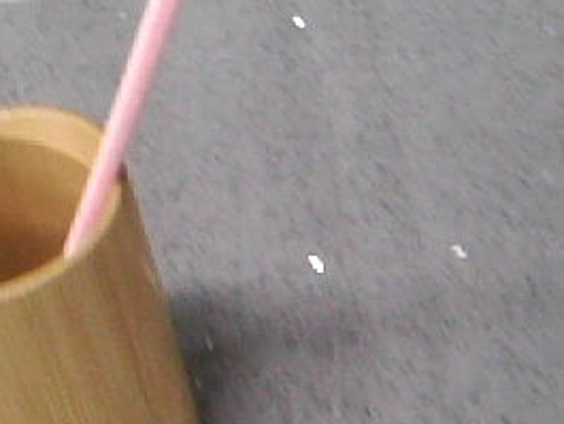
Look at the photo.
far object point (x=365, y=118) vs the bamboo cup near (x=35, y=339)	point (x=365, y=118)
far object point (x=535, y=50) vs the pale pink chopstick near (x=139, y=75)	point (x=535, y=50)
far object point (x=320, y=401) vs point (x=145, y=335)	point (x=320, y=401)
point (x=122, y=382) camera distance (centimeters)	30.4
